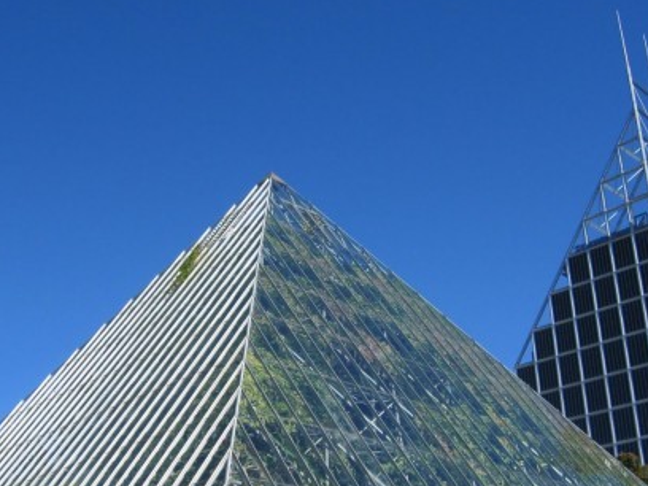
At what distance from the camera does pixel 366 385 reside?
25369 millimetres

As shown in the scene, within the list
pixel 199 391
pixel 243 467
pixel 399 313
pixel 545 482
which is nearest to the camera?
pixel 243 467

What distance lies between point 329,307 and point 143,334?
6.81 metres

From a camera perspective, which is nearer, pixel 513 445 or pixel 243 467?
pixel 243 467

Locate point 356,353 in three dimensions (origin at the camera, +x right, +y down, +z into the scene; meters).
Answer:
(0.92, 3.13, 26.98)

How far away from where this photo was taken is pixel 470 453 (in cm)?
2613

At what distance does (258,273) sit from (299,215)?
858 cm

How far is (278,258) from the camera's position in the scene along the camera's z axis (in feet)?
96.6

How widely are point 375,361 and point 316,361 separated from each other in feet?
11.8

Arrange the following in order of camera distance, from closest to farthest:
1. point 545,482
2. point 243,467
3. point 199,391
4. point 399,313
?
point 243,467
point 199,391
point 545,482
point 399,313

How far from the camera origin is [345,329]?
28.1 meters

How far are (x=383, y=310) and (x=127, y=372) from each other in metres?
9.00

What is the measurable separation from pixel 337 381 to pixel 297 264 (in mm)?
6708

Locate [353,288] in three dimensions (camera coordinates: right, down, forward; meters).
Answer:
(0.99, 1.54, 32.29)

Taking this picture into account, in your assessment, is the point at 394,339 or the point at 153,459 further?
the point at 394,339

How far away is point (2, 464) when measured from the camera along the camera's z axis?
29.9 meters

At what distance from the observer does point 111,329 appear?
118ft

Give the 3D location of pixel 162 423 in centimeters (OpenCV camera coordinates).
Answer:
(-383, 428, 2248)

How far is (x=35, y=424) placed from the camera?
1240 inches

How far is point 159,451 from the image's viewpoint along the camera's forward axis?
21.0 metres

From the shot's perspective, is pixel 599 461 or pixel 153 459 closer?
pixel 153 459

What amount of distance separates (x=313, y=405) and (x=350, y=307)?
27.3ft

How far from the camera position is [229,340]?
23973mm
